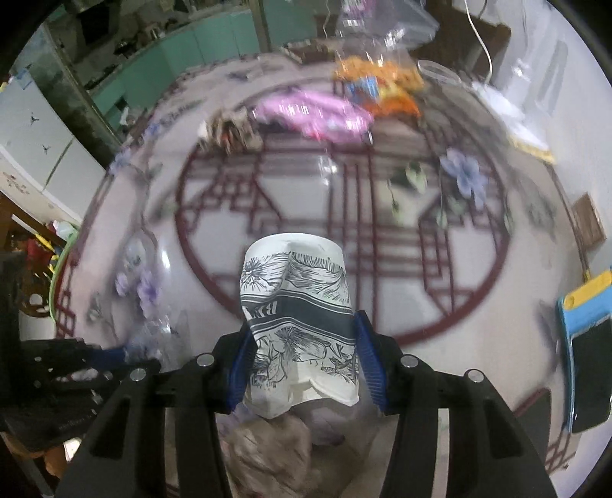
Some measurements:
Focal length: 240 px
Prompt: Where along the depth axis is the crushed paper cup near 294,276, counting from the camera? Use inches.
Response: 4.0 in

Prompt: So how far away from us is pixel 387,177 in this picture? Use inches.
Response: 9.4 in

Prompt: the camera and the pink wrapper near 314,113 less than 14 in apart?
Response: yes

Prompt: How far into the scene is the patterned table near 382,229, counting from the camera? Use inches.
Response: 8.5 in

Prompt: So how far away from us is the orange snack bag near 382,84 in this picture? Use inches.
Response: 8.7 in

